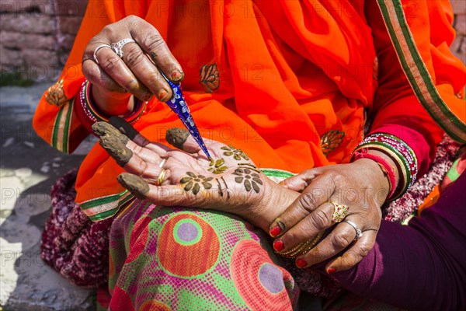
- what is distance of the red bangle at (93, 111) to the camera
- 71 centimetres
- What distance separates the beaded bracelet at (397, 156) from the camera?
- 70 centimetres
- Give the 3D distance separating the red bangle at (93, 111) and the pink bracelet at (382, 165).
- 28 centimetres
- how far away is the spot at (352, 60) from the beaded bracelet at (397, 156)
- 10 centimetres
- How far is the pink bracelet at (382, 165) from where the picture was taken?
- 69 centimetres
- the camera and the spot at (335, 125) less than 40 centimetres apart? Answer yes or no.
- no
